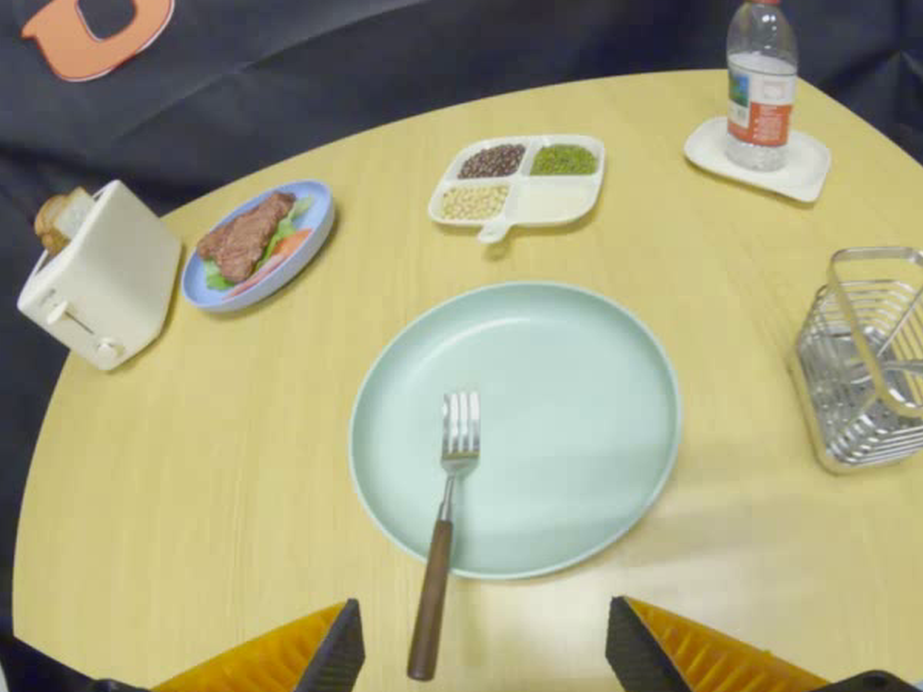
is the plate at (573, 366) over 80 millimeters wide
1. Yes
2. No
1
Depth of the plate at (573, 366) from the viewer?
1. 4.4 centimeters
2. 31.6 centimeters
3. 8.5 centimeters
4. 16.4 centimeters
2
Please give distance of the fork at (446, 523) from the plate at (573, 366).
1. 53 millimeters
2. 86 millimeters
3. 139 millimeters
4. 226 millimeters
3
